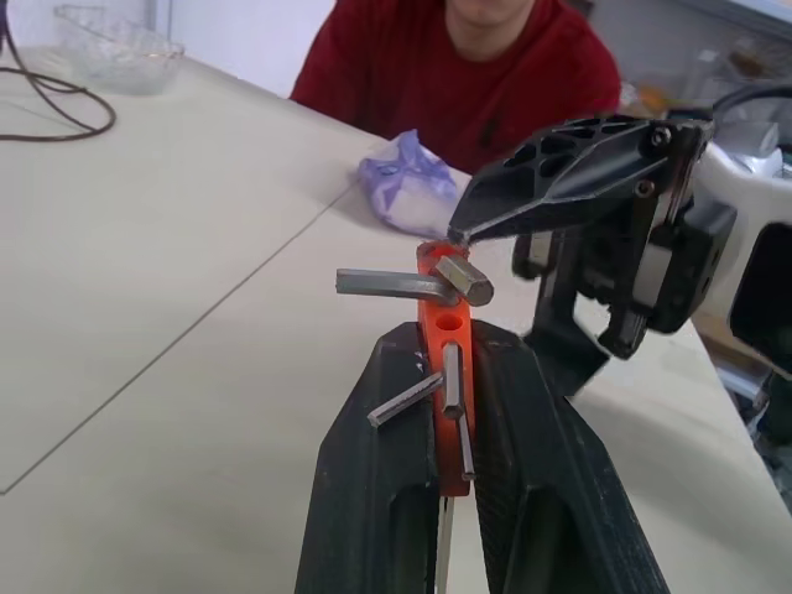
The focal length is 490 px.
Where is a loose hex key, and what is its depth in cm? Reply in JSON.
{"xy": [402, 285], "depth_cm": 8.7}
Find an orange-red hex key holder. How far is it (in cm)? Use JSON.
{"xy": [444, 335], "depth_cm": 8.2}
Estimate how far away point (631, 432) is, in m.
0.327
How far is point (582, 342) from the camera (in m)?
0.160
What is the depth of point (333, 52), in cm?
72.6
